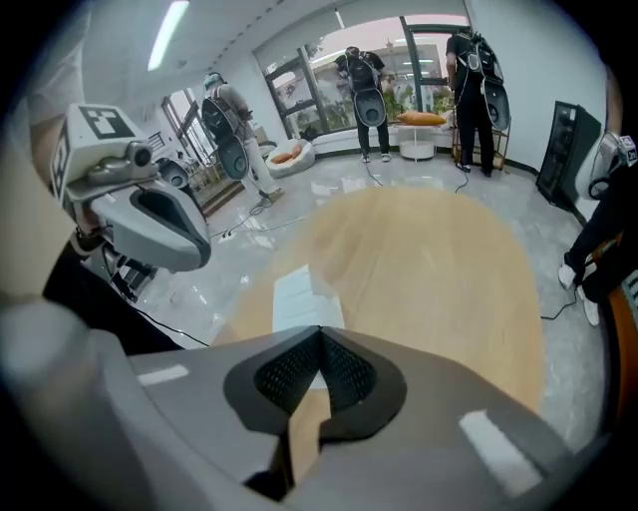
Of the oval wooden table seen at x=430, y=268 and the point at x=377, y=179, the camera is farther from the point at x=377, y=179.
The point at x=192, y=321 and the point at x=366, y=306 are 135.4 centimeters apart.
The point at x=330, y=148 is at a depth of 231.0 centimeters.
